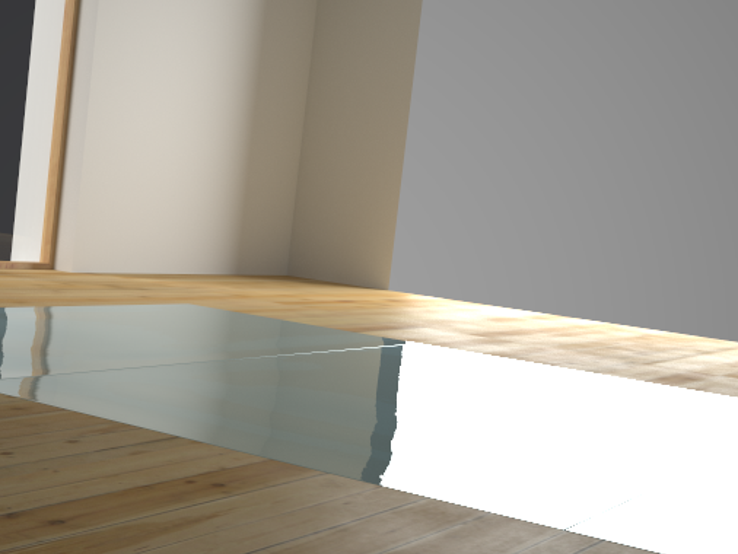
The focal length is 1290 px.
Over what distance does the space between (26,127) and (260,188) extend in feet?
6.44

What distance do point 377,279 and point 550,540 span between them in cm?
594

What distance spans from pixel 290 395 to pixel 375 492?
1.01m

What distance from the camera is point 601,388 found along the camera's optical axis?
426 centimetres

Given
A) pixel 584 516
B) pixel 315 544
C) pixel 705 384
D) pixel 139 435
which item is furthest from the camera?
pixel 705 384

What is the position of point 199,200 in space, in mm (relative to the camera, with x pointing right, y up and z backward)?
(-978, 442, -7396)

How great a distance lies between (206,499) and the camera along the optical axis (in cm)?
209

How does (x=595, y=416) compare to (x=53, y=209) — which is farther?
(x=53, y=209)

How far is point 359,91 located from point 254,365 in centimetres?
455

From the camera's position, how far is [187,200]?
729 cm

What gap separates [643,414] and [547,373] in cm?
76

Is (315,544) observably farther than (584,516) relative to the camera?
No

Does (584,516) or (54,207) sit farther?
(54,207)

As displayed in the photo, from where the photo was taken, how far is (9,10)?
6.08m

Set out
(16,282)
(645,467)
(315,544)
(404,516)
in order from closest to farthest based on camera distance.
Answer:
(315,544) < (404,516) < (645,467) < (16,282)

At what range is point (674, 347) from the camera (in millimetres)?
6223

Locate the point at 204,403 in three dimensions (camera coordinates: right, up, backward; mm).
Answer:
(-386, -297, -3020)

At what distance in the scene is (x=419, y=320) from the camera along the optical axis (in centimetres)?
609

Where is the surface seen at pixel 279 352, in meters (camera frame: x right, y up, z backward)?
(-0.29, -0.24, -4.19)

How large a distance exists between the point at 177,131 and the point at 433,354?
2.99 meters

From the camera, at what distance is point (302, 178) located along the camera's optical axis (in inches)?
327

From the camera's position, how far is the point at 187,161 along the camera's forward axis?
7.25m

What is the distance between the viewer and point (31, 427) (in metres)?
2.47
